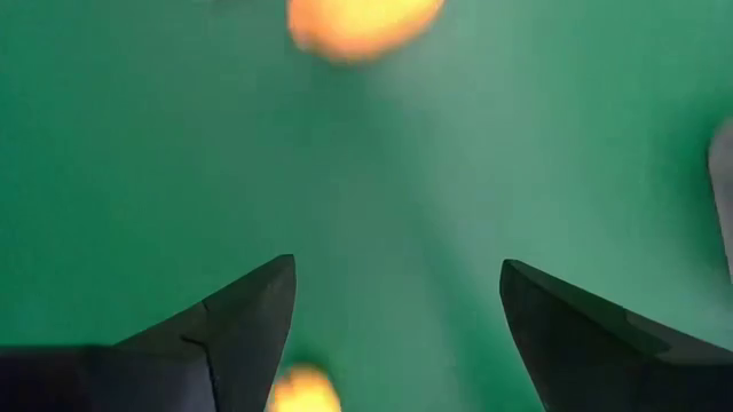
- If the gripper must move away from the orange-yellow fruit located at <304, 393>, should it shift right or left in this view?
= right
- If this photo were converted to a disparity image with closer points shown lighter, which would be lighter, the orange-yellow fruit located at <304, 393> or the yellow-orange oval fruit located at <349, 29>?
= the yellow-orange oval fruit
